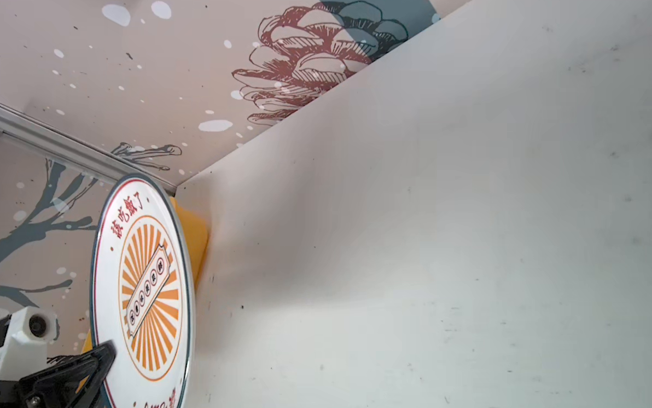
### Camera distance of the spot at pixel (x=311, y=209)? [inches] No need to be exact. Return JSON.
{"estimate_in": 17}

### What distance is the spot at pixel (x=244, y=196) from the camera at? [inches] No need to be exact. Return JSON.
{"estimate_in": 22}

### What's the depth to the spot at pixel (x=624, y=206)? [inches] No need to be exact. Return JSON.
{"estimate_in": 9}

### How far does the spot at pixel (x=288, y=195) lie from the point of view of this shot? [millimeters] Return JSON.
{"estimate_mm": 468}

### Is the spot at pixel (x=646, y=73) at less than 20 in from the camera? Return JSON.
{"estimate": true}

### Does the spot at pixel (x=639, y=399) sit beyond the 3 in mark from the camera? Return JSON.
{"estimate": true}

